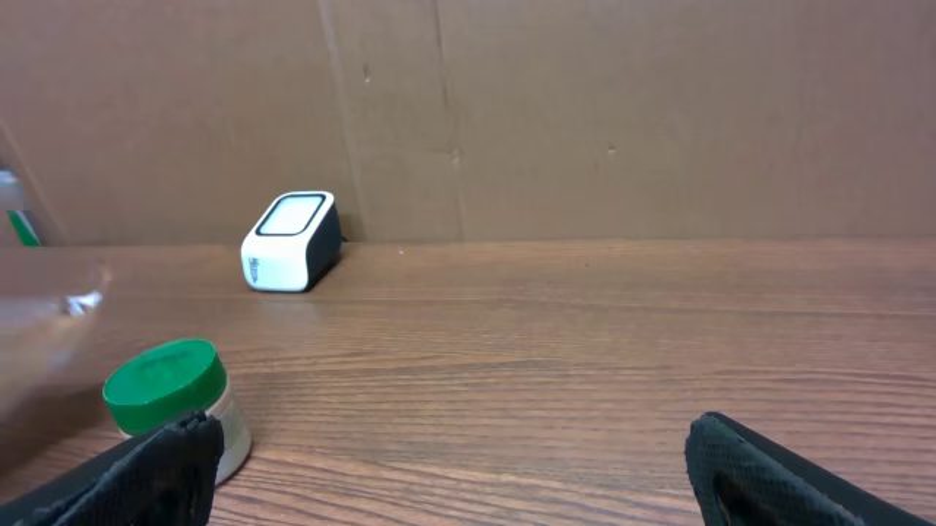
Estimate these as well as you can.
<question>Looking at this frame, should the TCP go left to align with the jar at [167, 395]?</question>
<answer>yes</answer>
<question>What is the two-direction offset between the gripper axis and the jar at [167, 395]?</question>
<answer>17.9 centimeters to the left and 11.9 centimeters down</answer>
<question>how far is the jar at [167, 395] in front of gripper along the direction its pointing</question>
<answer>15.0 centimeters</answer>
